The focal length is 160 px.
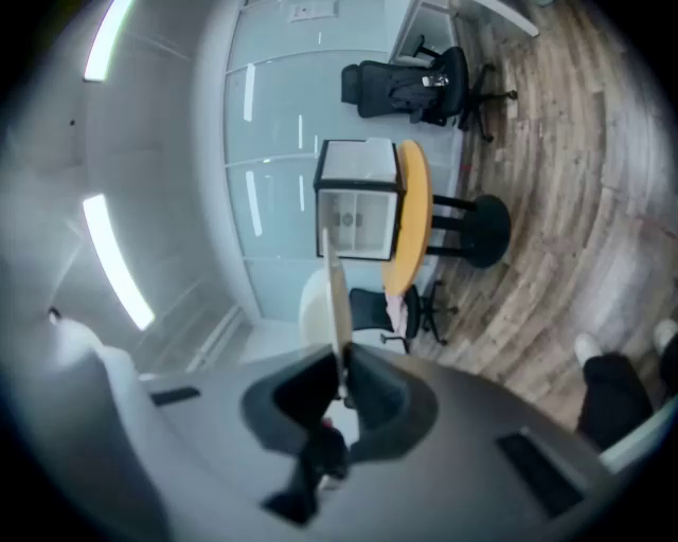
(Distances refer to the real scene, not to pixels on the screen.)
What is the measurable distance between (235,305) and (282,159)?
7.220ft

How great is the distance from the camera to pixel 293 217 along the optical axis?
1.51 m

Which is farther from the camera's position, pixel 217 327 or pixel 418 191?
pixel 217 327

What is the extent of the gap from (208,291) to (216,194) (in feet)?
5.42

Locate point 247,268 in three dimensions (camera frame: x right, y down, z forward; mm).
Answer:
(-1212, 3, 1884)

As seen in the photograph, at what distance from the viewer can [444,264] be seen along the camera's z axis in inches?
57.53

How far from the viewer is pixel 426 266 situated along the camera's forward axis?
1.65m

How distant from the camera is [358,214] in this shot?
100.5cm

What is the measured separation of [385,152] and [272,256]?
1527 mm

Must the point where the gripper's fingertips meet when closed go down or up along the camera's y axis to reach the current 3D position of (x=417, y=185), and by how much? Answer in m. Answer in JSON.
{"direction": "up", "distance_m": 0.402}

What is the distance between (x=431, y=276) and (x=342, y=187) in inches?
58.58

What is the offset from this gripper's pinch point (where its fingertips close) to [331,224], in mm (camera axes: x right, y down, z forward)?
(-63, -345, 946)

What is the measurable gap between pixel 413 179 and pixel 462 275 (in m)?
1.02

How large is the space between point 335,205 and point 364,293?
1.11 metres

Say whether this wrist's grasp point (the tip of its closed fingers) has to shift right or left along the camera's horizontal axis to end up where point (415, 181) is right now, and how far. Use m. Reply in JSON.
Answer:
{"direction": "right", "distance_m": 0.333}

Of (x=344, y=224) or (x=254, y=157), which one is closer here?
(x=344, y=224)

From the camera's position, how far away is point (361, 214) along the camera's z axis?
39.45 inches

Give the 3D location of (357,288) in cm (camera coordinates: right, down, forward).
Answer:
(18.5, 23.4, 181.1)

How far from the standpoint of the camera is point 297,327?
2.28m

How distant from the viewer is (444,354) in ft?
4.24

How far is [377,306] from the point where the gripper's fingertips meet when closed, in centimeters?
173.0

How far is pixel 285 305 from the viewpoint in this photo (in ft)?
6.97

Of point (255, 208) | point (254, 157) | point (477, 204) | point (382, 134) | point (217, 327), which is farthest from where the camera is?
point (217, 327)

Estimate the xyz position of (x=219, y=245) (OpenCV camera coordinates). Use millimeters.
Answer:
(-1558, -296, 1747)

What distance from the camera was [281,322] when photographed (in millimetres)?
2334

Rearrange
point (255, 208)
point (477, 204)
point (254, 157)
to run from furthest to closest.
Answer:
point (255, 208), point (254, 157), point (477, 204)

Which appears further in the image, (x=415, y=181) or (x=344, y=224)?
(x=344, y=224)
